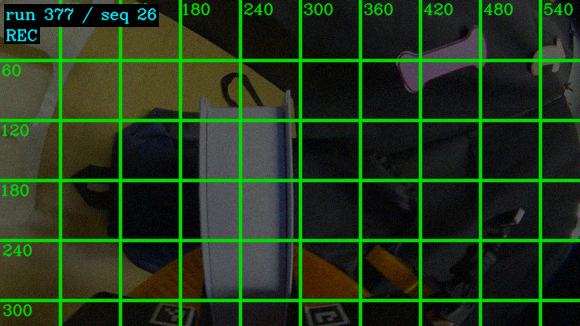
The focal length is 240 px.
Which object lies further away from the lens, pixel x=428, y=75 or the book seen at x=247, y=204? My answer is pixel x=428, y=75.
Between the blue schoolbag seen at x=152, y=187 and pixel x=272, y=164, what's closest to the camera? Going with pixel x=272, y=164.
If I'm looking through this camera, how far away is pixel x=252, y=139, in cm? Approximately 10.2 cm.
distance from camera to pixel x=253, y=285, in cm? Somewhere near 9.6 cm.
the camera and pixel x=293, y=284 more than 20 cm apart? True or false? False
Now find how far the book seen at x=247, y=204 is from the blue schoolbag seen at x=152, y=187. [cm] Estimated: 24.6 cm.
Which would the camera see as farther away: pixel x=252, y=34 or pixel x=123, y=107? Farther: pixel x=252, y=34
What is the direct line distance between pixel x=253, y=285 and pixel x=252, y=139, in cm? About 7.6 cm.
